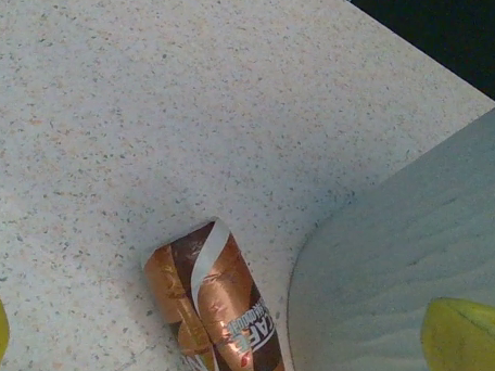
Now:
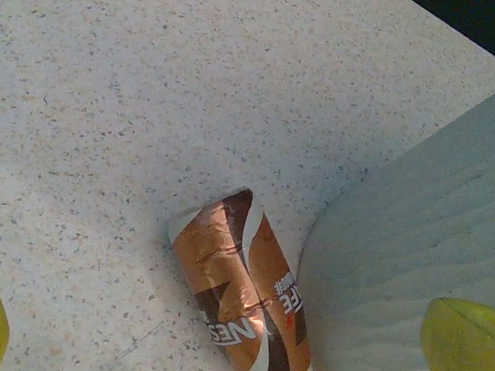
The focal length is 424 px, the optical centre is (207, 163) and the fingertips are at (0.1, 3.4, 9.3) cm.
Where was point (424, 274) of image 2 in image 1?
[407, 290]
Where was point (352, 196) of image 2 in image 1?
[340, 218]
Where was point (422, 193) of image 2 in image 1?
[404, 215]
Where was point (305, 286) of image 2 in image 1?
[295, 304]
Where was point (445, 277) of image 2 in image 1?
[426, 291]
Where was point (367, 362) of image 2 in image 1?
out of view
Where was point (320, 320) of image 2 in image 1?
[309, 336]
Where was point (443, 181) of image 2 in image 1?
[422, 203]
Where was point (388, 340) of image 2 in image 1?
[374, 352]
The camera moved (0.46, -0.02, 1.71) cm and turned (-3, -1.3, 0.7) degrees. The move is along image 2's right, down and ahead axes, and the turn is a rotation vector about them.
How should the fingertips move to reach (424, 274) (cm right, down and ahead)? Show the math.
Same point in image 1: (407, 290)
Lens distortion: small
Without the rotation = (407, 290) rotated by (3, 1.3, -0.7) degrees = (417, 265)
Disparity in y = 265 - 274 = -9 px, too small to triangulate
Depth ≈ 19.7 cm
Right of the camera ≈ 10.2 cm
Down from the camera ≈ 5.3 cm
Offset = (right, down, depth) - fingertips = (10.2, 5.3, 19.7) - (0.1, 3.4, 9.3) = (10.1, 1.9, 10.4) cm
Would the fingertips close on that exact spot? no
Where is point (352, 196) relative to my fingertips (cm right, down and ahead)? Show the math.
Same point in image 1: (340, 218)
Lens distortion: small
Without the rotation = (340, 218) rotated by (3, 1.3, -0.7) degrees = (350, 194)
Disparity in x = 350 - 352 = -2 px, too small to triangulate
Depth ≈ 29.4 cm
Right of the camera = (x - centre x) · depth / focal length = (352 - 207) · 29.4 / 424 = 10.1 cm
Down from the camera = (y - centre y) · depth / focal length = (196 - 163) · 29.4 / 424 = 2.3 cm
Offset = (right, down, depth) - fingertips = (10.1, 2.3, 29.4) - (0.1, 3.4, 9.3) = (10.0, -1.1, 20.1) cm
Would the fingertips close on that exact spot? no
